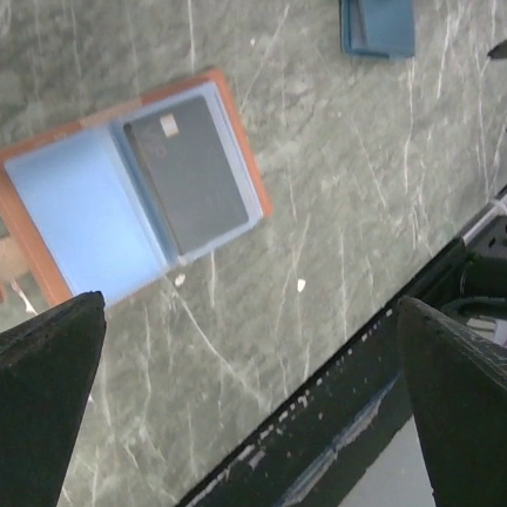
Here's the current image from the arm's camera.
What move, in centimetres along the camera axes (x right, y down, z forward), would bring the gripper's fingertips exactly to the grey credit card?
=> [-5.1, -8.2, 15.1]
